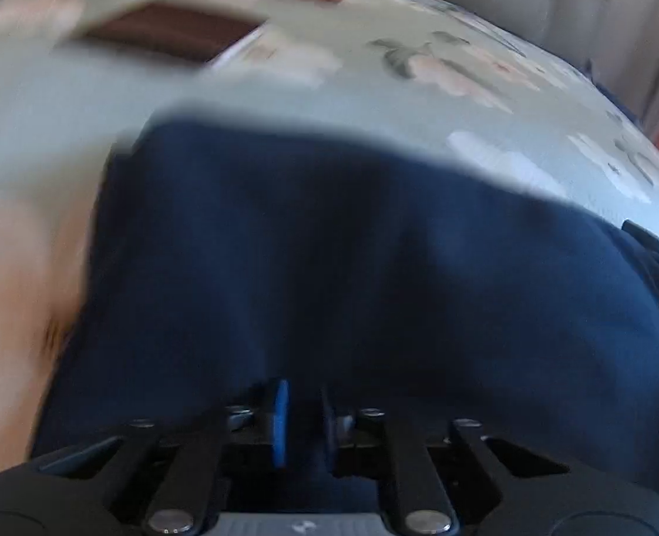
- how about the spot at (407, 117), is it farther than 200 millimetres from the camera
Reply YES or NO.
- YES
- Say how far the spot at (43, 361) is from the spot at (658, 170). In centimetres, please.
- 112 centimetres
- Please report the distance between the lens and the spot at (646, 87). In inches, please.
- 61 inches
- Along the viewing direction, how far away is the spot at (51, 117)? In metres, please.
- 0.25 metres
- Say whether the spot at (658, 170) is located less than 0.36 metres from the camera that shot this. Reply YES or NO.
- NO
